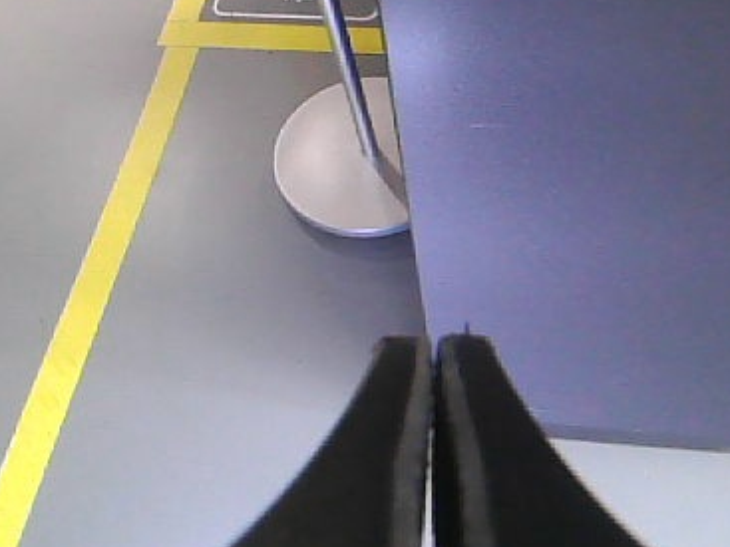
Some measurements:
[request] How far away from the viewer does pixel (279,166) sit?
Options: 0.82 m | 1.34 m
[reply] 1.34 m
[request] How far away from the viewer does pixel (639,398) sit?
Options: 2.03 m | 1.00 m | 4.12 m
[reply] 1.00 m
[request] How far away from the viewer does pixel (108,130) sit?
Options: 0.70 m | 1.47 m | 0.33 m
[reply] 1.47 m
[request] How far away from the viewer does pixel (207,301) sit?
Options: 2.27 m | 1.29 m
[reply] 1.29 m
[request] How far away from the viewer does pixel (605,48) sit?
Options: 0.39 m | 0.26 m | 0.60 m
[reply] 0.60 m
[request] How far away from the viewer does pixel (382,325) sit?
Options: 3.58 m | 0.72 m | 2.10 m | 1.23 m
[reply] 1.23 m
